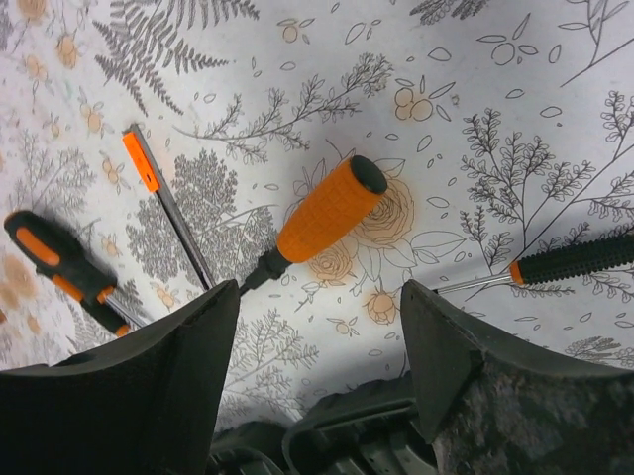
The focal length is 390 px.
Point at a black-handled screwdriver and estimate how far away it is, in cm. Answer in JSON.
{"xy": [579, 259], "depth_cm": 15.4}
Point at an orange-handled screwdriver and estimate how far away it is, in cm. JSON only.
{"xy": [328, 210], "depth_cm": 17.5}
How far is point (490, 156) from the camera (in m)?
0.16
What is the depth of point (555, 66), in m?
0.14
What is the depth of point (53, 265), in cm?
28.7
